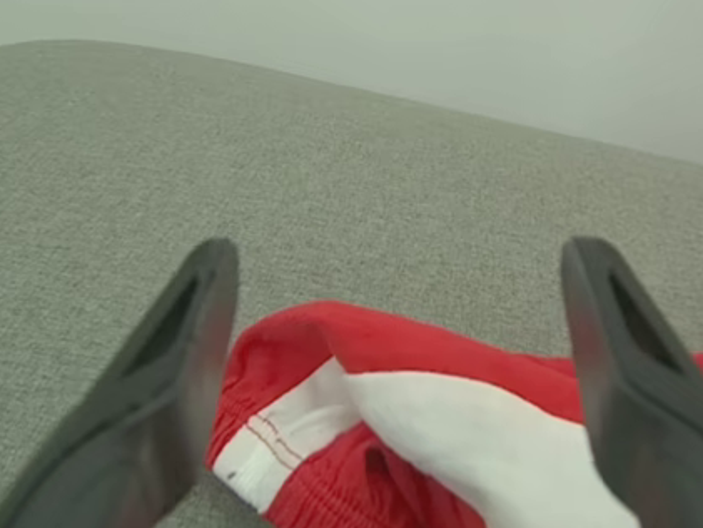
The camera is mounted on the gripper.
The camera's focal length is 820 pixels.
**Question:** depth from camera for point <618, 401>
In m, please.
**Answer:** about 0.08 m

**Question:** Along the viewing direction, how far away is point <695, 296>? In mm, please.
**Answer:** about 310 mm

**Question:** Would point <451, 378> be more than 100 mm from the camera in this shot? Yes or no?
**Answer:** yes

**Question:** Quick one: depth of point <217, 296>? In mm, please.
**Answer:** about 94 mm

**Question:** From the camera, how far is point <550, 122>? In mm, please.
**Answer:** about 614 mm

